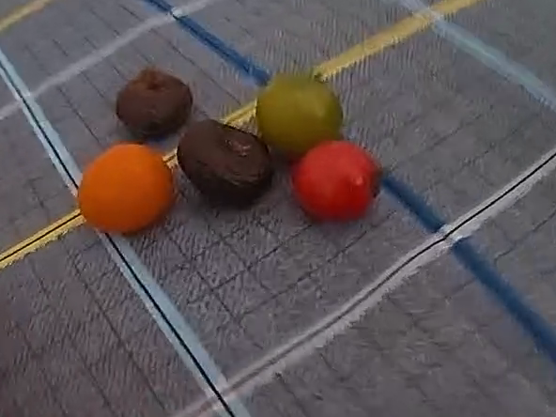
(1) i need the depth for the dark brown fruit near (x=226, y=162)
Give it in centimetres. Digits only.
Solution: 21.7
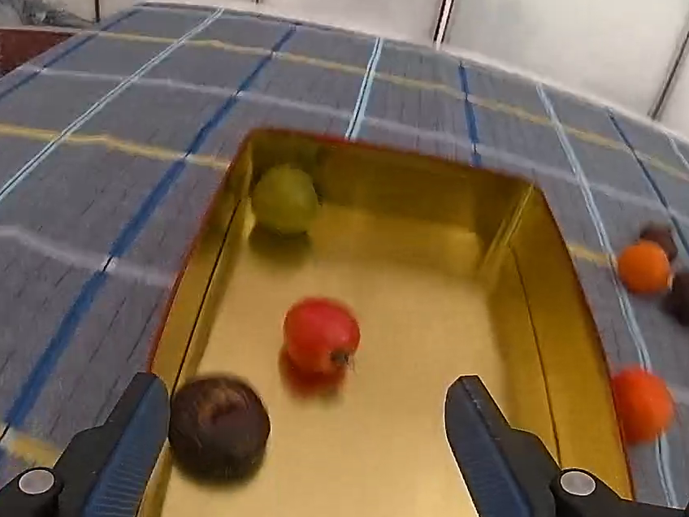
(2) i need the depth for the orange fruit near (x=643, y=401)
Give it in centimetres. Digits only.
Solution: 18.8
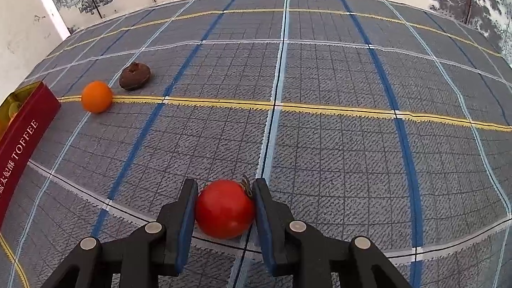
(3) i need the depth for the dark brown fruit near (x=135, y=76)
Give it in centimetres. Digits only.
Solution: 22.1
